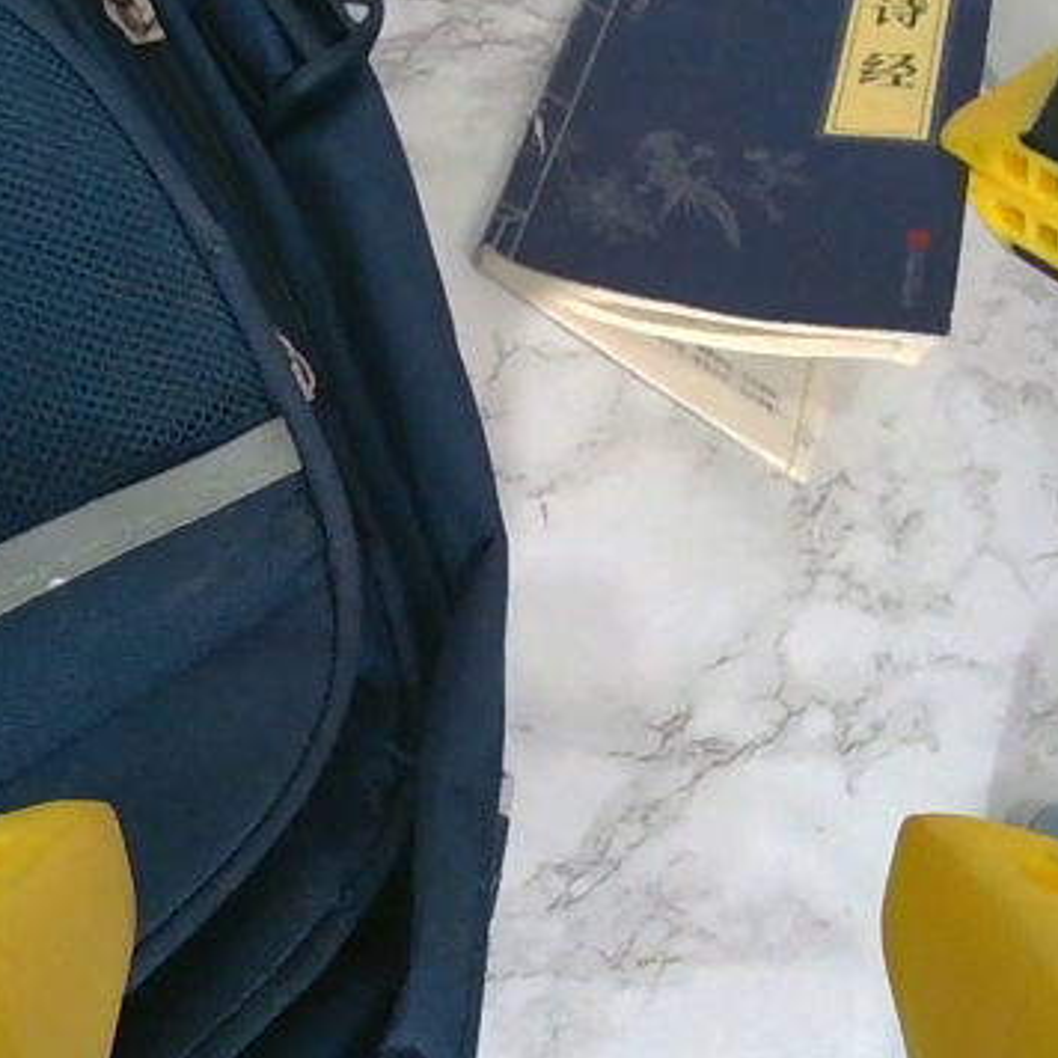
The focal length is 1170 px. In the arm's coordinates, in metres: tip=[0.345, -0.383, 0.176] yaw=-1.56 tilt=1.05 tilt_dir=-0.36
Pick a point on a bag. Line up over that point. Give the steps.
Bag: pixel (16, 438)
Where the gripper would land: (194, 927)
Error right in the image ≈ -0.034 m
Error up in the image ≈ 0.067 m
Image right, in the arm's axes = (cos(yaw), sin(yaw)) = (cos(-1.56), sin(-1.56)) = (0.011, -1.000)
Image up, in the arm's axes = (-sin(yaw), cos(yaw)) = (1.000, 0.011)
Move = error right × image right + error up × image up = -0.034 × (0.011, -1.000) + 0.067 × (1.000, 0.011) = (0.067, 0.035) m
Goal = tip + move = (0.345, -0.383) + (0.067, 0.035) = (0.412, -0.348) m
Length of the move = √(0.067² + 0.035²) = 0.076 m
Lined up to begin with (within 0.02 m)? 0.076 ≥ 0.02, so no
